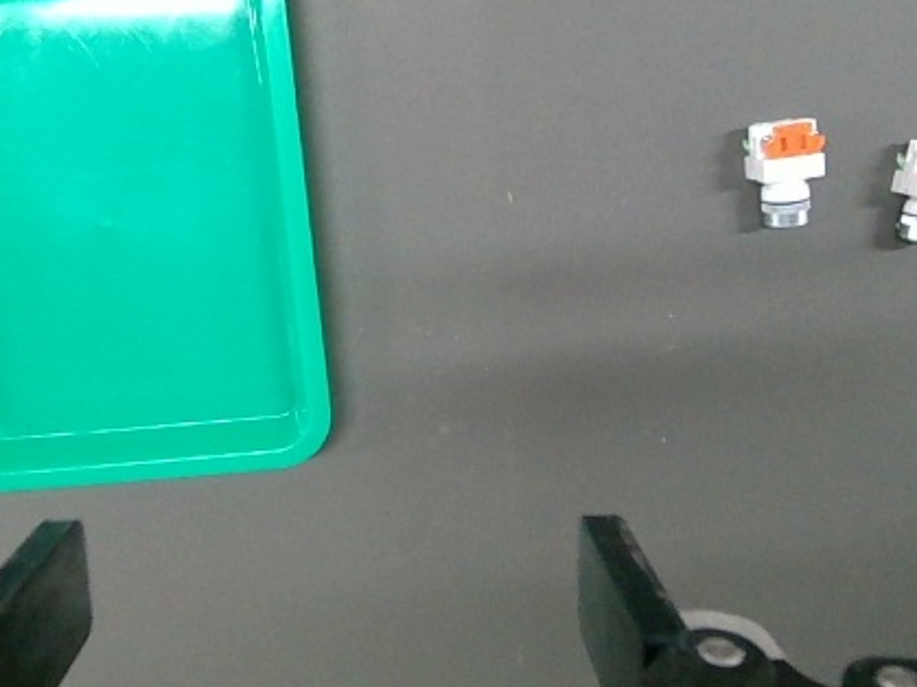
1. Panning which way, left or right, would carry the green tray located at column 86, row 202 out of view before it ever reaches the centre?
right
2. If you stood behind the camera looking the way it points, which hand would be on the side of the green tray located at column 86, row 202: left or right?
left
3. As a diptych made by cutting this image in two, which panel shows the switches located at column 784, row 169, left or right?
right
